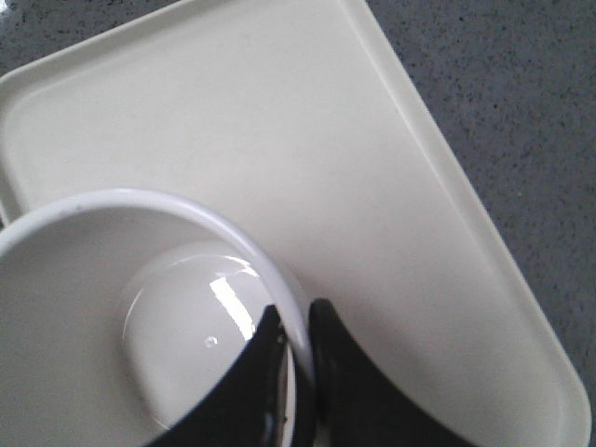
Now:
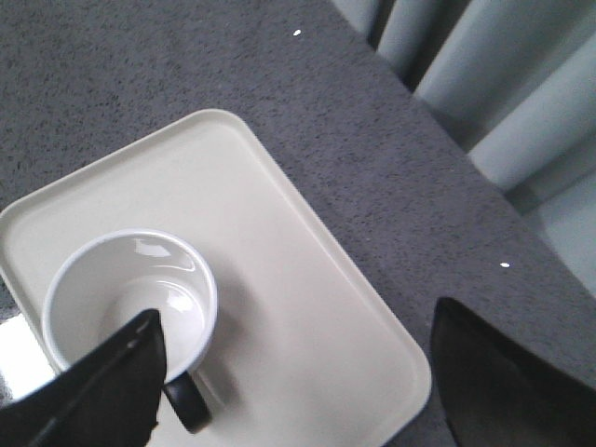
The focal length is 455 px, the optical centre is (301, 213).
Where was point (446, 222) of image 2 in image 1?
out of view
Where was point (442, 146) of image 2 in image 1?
out of view
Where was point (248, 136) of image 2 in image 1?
[356, 6]
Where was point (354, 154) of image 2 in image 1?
[515, 53]
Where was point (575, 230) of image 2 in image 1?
out of view
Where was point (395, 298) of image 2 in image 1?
[547, 286]
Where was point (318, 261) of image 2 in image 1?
[438, 215]
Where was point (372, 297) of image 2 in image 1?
[516, 282]
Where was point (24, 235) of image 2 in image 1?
[26, 122]
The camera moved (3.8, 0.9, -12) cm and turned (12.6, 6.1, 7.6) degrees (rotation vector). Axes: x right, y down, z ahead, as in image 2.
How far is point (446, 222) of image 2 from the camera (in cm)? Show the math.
Same point in image 1: out of view, so can't triangulate
Estimated depth ≈ 40.3 cm
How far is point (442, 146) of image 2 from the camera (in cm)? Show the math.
Same point in image 1: out of view, so can't triangulate
Estimated depth ≈ 43.6 cm
